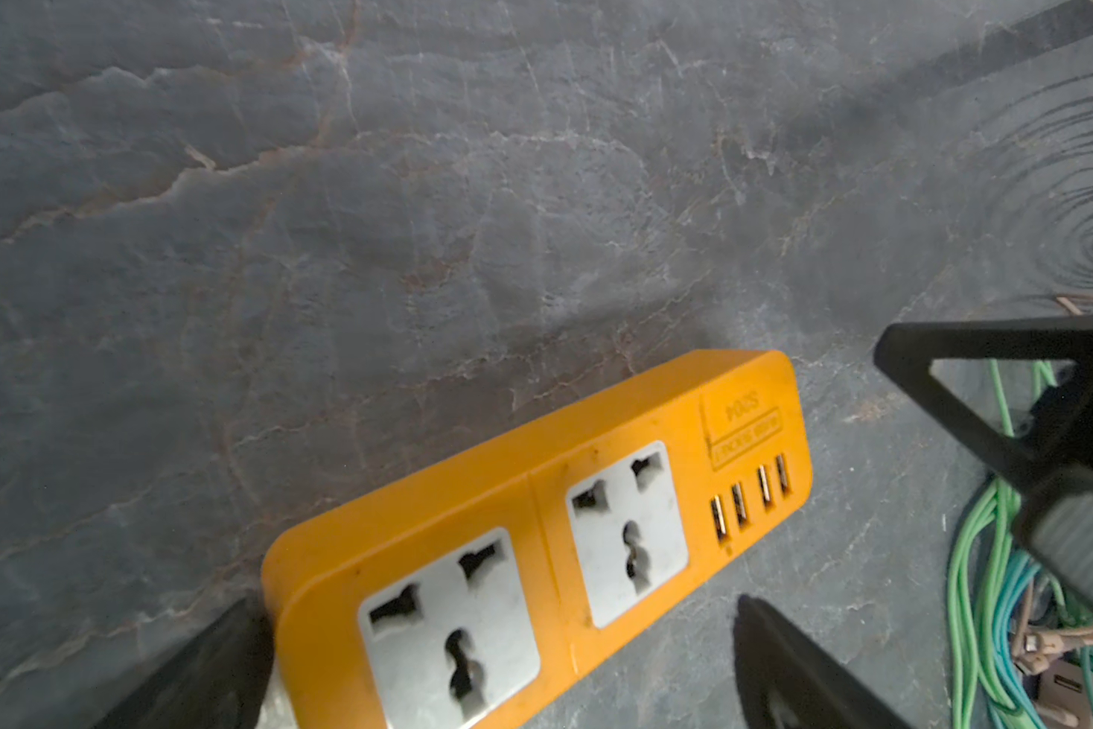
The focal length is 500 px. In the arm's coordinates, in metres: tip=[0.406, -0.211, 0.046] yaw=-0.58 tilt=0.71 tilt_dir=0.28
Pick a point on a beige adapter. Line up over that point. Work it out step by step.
Beige adapter: pixel (1062, 701)
Going straight down, the gripper lands at: (465, 591)
Error right in the image: about 0.412 m
Error up in the image: about -0.151 m
Image right, in the arm's axes = (cos(yaw), sin(yaw)) = (cos(-0.58), sin(-0.58)) = (0.836, -0.548)
Image up, in the arm's axes = (-sin(yaw), cos(yaw)) = (0.548, 0.836)
Move = error right * image right + error up * image up = 0.412 * (0.836, -0.548) + (-0.151) * (0.548, 0.836) = (0.262, -0.352) m
Goal = tip + move = (0.406, -0.211) + (0.262, -0.352) = (0.668, -0.563) m
Distance to move = sqrt(0.262^2 + (-0.352)^2) = 0.439 m
Lined up before moving (within 0.02 m)? 0.439 >= 0.02, so no
